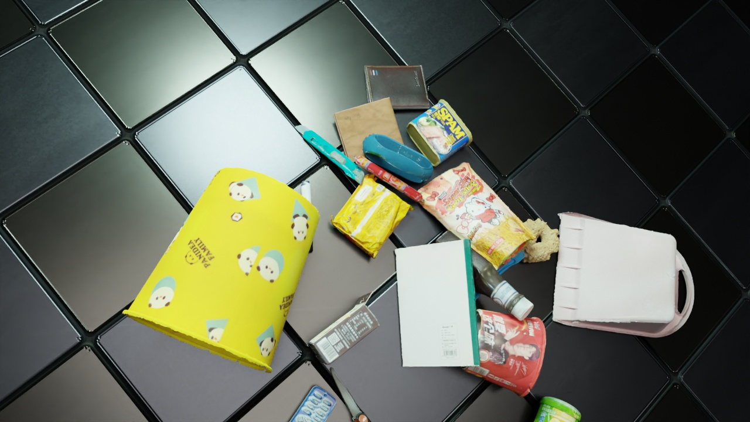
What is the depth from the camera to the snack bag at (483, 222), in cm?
99.3
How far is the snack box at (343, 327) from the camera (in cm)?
88.8
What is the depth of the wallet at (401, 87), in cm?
105.9
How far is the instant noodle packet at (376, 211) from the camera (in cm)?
97.8
